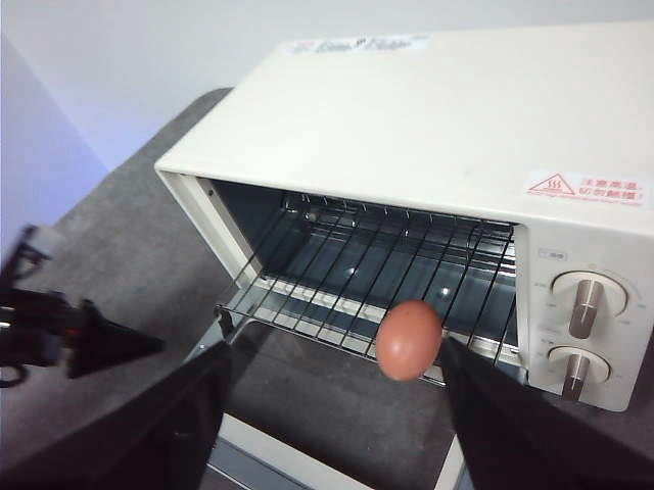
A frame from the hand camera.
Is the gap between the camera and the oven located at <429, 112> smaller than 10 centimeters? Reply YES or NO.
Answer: NO
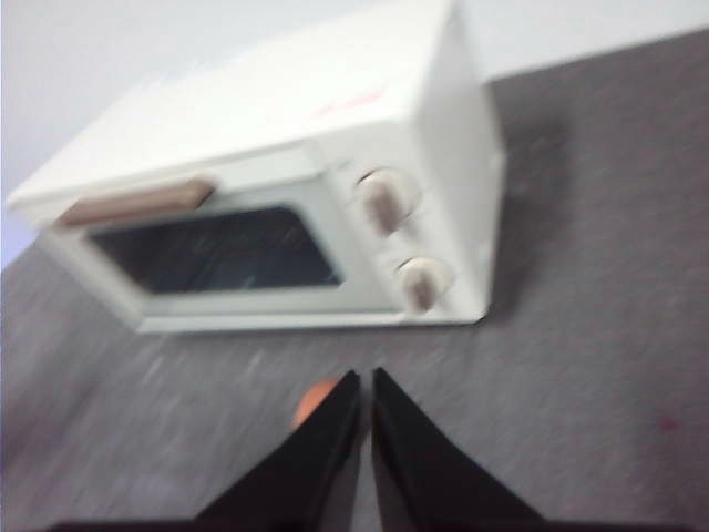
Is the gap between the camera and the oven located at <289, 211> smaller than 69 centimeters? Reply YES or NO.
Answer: YES
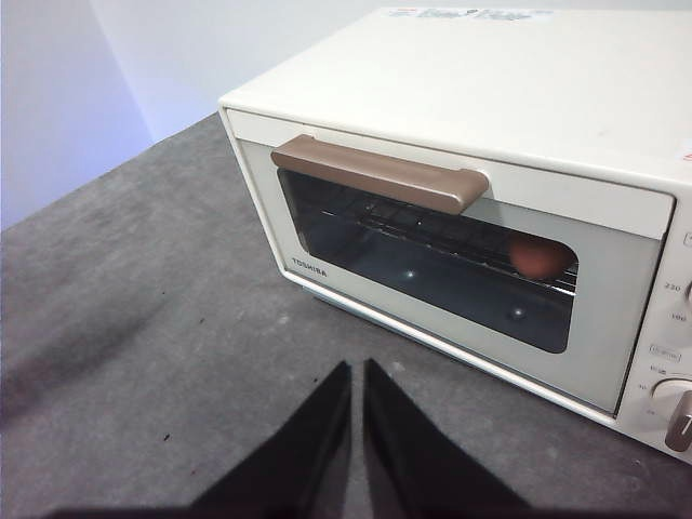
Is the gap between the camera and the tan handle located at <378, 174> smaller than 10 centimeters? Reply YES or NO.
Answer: NO
